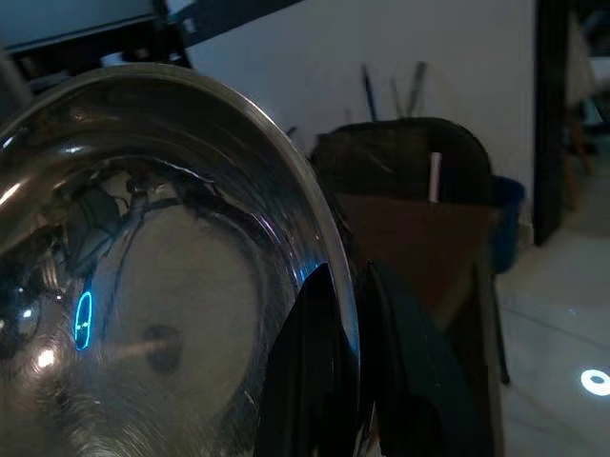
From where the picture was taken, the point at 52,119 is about 128 mm away.
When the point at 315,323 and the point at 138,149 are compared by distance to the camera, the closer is the point at 315,323.
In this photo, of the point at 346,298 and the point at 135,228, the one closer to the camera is the point at 346,298.
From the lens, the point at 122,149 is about 140 mm away.
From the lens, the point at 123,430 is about 133 mm away.
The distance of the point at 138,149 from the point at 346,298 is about 99 mm.
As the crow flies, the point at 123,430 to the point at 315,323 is 100 mm.
